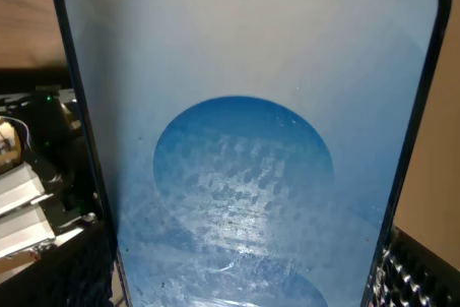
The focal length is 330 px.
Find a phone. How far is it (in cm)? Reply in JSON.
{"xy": [252, 56], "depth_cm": 6.5}
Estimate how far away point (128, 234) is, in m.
0.087
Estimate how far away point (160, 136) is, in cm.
7.3
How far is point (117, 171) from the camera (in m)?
0.078
